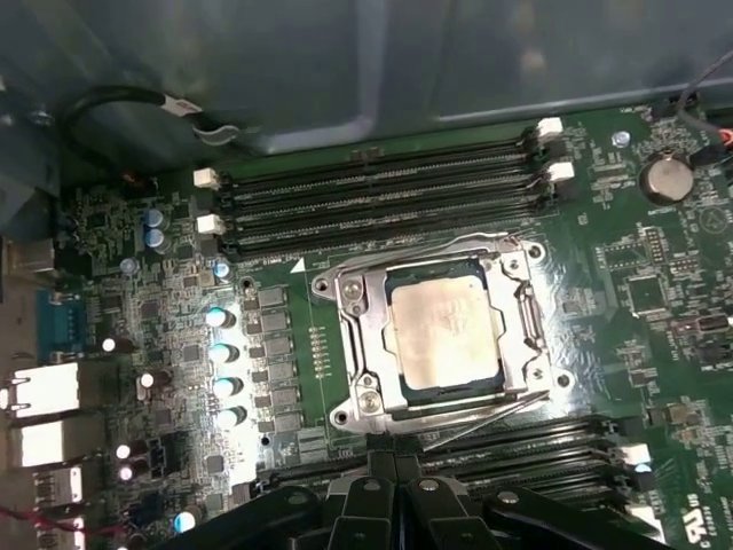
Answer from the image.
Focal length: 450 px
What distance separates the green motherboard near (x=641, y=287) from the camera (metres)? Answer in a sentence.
It's about 0.201 m away.
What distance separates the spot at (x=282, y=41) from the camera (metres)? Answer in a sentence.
It's about 0.147 m away.
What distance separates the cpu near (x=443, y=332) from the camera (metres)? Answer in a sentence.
It's about 0.188 m away.
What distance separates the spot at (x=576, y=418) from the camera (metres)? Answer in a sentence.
It's about 0.189 m away.
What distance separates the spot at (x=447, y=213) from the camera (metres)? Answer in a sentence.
It's about 0.203 m away.
